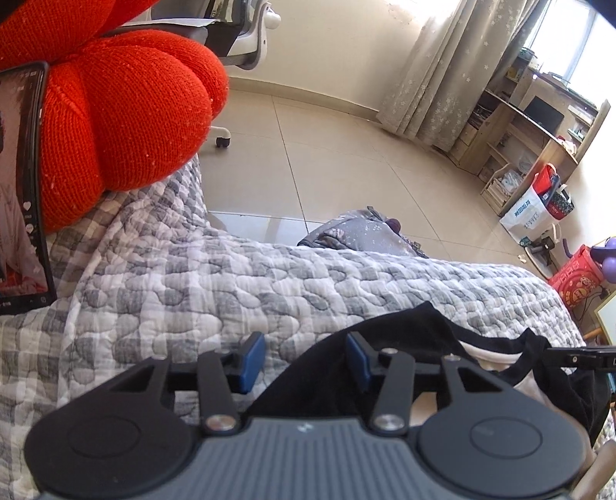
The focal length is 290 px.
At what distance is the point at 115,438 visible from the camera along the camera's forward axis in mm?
47

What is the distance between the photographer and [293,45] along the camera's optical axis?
1.463 meters

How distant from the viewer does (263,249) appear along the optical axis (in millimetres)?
239

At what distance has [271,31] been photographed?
1.357 metres

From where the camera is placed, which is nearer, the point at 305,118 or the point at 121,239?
the point at 121,239

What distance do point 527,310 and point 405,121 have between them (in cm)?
189.2

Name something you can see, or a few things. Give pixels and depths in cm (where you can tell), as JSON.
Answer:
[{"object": "dark phone", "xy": [21, 185]}, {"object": "red knitted flower-shaped cushion", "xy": [116, 115], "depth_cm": 14.6}]

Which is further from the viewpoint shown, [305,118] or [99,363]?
[305,118]

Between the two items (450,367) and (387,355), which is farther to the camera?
(387,355)

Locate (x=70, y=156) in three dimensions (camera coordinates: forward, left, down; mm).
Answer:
(128, 150, -74)

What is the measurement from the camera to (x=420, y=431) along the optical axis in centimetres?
5.5

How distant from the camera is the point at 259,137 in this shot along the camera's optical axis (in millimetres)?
1216

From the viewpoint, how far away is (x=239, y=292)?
0.180 metres

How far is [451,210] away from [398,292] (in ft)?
4.532

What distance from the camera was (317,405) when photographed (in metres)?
0.139

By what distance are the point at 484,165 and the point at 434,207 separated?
48.52 inches

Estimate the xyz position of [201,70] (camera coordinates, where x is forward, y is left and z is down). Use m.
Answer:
(0.222, 0.102, -0.200)

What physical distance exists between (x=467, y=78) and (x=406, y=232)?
1.541m
